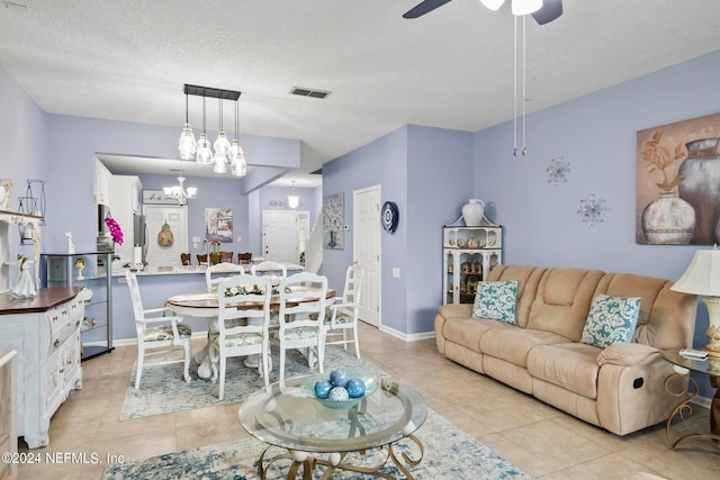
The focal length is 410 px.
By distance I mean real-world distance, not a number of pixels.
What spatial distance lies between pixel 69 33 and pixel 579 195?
4.53m

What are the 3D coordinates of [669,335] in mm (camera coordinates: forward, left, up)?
(3010, -2254, -695)

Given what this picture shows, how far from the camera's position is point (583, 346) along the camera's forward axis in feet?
10.7

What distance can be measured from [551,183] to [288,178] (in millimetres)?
6265

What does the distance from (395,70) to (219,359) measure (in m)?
2.88

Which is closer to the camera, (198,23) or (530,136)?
(198,23)

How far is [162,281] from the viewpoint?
5.23 m

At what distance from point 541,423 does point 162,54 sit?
12.8 ft

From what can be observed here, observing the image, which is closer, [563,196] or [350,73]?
[350,73]

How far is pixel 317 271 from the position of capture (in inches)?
341

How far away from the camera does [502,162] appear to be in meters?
5.19

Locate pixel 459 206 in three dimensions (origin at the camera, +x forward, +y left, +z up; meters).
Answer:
(5.56, -1.34, 0.45)

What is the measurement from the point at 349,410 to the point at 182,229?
331 inches

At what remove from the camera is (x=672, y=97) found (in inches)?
136

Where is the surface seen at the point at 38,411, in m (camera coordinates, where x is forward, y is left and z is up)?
(2.57, 1.99, -1.07)

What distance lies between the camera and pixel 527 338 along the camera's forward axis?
3.46 m

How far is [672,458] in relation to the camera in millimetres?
2477

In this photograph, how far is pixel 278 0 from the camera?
96.5 inches

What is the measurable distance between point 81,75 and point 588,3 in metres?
3.90

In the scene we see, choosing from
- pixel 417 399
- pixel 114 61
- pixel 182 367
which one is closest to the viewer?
pixel 417 399

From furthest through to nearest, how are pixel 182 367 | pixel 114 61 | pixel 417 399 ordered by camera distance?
pixel 182 367, pixel 114 61, pixel 417 399

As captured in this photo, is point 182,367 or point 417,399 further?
point 182,367

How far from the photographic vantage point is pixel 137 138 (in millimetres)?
4957
